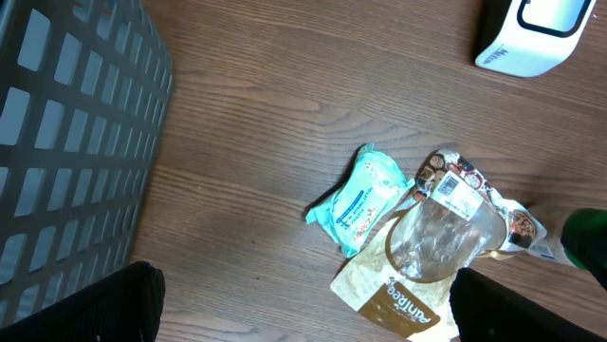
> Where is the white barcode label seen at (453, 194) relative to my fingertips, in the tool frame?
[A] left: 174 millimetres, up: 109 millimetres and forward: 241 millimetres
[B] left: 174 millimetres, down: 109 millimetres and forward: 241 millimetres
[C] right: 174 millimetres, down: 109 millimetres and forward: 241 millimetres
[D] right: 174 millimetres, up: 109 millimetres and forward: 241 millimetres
[C]
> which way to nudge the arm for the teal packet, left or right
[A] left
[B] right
[B]
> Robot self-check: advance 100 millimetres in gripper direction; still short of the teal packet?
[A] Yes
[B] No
[A]
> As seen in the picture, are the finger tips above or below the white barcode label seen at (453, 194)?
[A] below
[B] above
[A]
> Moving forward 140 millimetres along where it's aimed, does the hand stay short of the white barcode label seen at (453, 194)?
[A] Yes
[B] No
[A]
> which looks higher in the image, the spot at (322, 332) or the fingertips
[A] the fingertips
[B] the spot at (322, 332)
[A]
